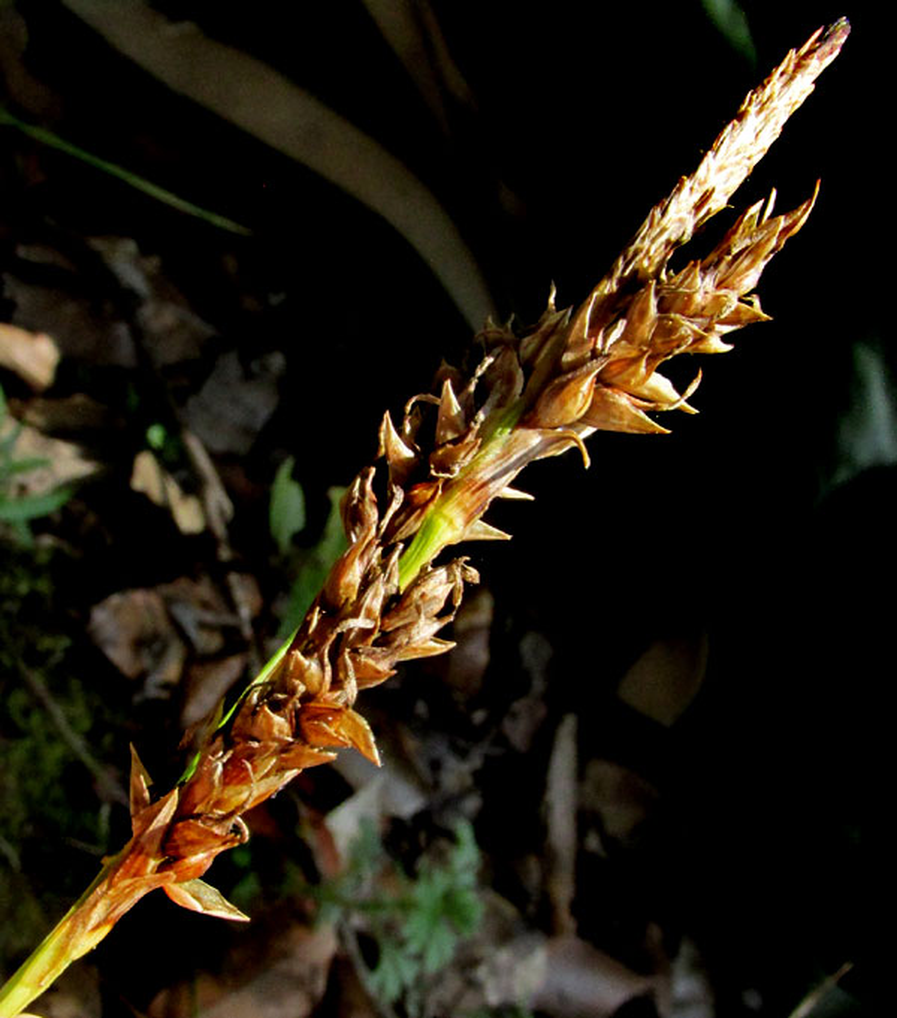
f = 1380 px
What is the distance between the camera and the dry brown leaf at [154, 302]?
About 17.7 centimeters

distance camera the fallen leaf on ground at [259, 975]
About 14.9 centimeters

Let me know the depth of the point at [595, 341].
About 9.0 centimeters

